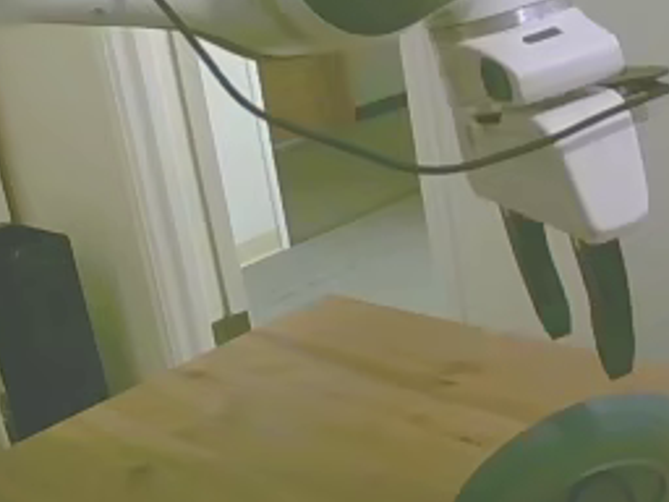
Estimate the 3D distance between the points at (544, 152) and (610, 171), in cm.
5.0
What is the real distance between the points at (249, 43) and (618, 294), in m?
0.26
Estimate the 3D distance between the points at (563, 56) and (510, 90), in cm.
3.2
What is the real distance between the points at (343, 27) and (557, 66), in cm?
11.1
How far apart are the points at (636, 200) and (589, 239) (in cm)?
4.5
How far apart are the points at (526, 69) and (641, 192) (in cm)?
8.8
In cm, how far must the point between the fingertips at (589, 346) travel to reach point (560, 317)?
4.1
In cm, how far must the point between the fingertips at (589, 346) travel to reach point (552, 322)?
4.1
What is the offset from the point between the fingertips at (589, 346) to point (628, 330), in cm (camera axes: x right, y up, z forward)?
1.8, 1.7, -5.0
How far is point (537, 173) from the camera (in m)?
0.58
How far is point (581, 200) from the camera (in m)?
0.53
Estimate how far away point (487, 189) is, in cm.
68.0
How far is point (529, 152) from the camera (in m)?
0.59
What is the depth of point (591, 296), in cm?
58.7
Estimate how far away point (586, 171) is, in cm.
52.7
